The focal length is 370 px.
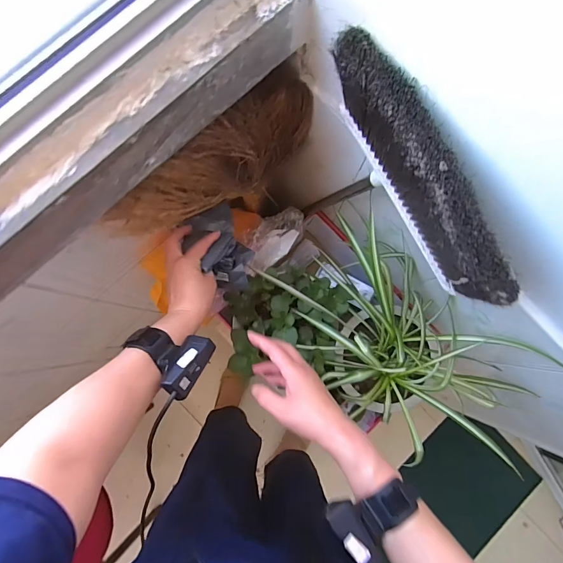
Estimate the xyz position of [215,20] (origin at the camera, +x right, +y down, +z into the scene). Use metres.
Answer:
(-0.061, -0.246, 0.362)

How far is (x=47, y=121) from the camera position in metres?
0.320

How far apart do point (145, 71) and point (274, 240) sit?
1.250 feet

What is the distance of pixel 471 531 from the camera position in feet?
4.455

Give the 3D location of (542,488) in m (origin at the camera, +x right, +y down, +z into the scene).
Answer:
(1.122, 0.892, 1.465)

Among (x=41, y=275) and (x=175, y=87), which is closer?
(x=175, y=87)

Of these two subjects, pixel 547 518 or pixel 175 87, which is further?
pixel 547 518

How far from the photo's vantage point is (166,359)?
1.381ft

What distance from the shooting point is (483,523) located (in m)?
1.363

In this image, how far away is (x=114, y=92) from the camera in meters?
0.340

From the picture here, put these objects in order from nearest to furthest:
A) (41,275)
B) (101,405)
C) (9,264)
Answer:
(101,405) < (9,264) < (41,275)

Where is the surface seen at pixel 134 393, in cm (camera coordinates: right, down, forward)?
(-14.4, 11.1, 36.3)

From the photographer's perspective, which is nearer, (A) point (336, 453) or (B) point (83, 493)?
(B) point (83, 493)

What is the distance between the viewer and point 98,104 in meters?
0.337

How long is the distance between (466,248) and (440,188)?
0.061 m

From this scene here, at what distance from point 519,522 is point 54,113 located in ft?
6.375

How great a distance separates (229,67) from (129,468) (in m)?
1.325

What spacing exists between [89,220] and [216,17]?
0.236 meters

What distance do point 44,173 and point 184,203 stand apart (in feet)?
0.579

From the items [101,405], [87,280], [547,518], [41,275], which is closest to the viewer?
[101,405]

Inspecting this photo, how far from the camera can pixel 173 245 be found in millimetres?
536

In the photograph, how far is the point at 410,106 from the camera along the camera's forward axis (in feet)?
1.104

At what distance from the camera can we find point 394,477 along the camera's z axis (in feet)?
1.161
